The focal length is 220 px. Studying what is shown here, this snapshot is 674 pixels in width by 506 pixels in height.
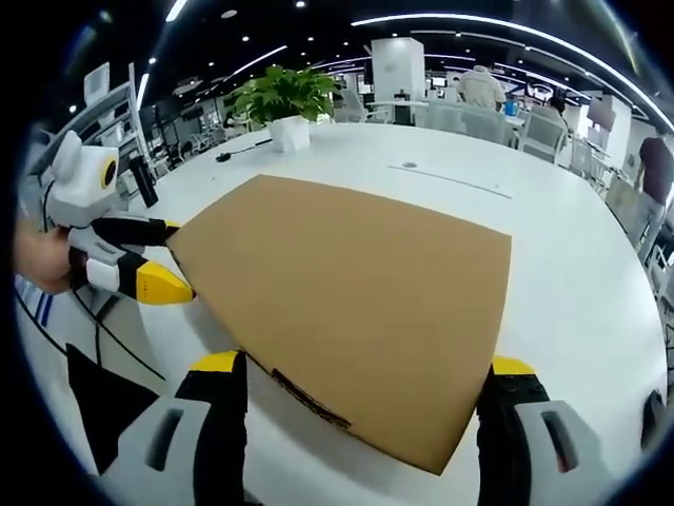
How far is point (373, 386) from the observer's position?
0.251 feet

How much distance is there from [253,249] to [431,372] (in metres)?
0.135

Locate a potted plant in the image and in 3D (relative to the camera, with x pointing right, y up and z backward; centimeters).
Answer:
[279,100], at (-23.2, 49.7, -54.2)

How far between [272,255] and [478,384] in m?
0.137

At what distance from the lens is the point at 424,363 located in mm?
81

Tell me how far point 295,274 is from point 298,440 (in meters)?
0.131

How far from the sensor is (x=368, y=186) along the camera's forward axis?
423mm

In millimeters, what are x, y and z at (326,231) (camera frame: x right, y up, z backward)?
(-18, 18, -151)

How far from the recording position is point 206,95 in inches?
158.64

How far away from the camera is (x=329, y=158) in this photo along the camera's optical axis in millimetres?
588

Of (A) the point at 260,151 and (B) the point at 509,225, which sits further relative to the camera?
(A) the point at 260,151

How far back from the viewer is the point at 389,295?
108mm

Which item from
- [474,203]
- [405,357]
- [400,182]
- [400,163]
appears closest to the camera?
[405,357]

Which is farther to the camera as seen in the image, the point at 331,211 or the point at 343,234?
the point at 331,211

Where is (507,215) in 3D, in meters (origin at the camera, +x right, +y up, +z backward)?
(0.273, 0.075, -0.319)

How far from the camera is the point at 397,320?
3.85 inches

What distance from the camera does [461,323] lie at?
92 mm

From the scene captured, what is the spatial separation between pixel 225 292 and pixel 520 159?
3.099ft
